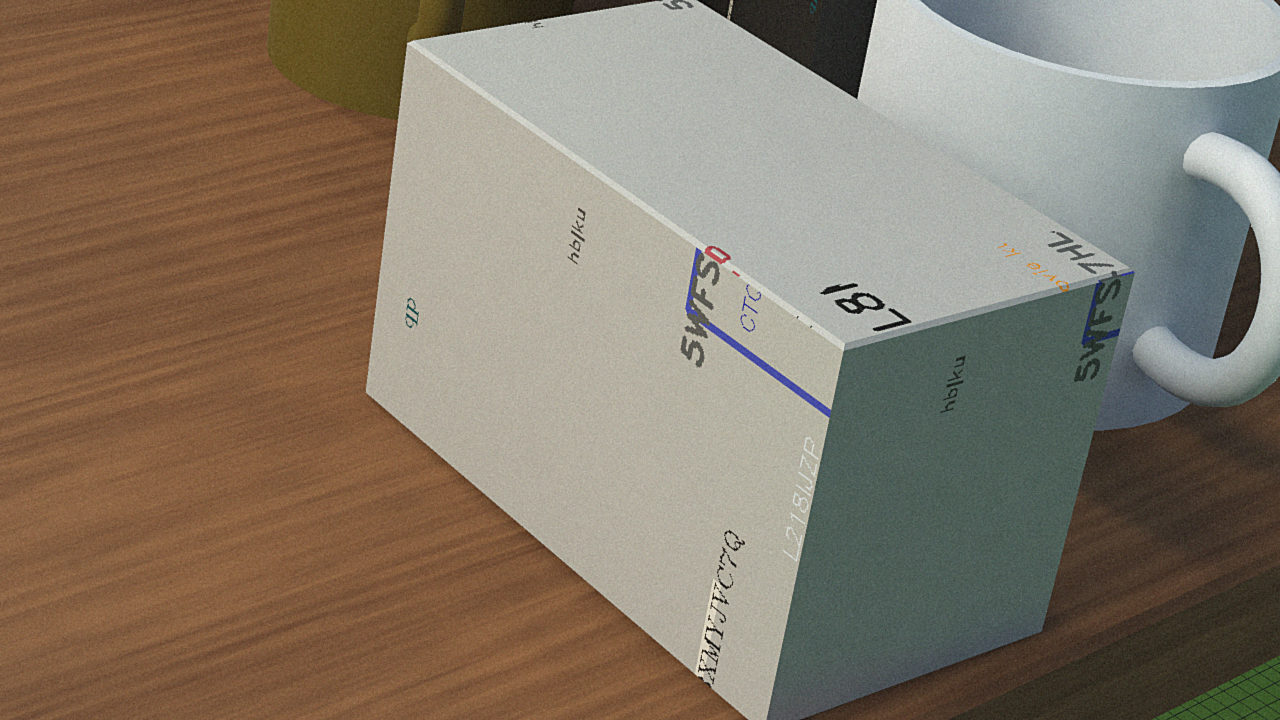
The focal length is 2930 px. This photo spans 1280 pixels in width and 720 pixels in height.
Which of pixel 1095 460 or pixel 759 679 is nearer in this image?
pixel 759 679

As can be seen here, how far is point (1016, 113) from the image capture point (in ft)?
1.90

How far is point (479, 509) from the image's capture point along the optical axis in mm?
550

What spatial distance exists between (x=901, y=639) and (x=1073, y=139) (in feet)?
0.39

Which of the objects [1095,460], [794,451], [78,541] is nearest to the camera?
[794,451]

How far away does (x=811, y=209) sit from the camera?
0.51m

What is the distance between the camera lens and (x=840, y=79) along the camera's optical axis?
667mm

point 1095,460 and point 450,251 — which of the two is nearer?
point 450,251

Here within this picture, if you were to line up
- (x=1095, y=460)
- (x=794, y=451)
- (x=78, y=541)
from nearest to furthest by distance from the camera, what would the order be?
(x=794, y=451) → (x=78, y=541) → (x=1095, y=460)

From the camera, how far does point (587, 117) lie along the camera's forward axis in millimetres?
525

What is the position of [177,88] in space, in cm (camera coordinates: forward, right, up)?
(69.1, -10.9, 6.4)

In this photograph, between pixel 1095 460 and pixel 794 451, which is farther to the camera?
pixel 1095 460

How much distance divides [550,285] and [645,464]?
0.124ft

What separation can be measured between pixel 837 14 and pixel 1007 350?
0.603 ft

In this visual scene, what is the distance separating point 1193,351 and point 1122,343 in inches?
0.57

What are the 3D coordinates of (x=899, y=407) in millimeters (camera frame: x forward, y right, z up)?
(481, 43, -8)

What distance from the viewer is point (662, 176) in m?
0.51

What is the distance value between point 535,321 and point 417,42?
0.06 meters

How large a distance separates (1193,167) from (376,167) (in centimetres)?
19.2

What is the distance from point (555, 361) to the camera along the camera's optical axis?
1.729ft

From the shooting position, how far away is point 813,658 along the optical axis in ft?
1.64

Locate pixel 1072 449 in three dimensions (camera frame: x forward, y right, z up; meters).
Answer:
(0.519, 0.076, -0.016)

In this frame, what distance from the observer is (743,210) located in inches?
19.74
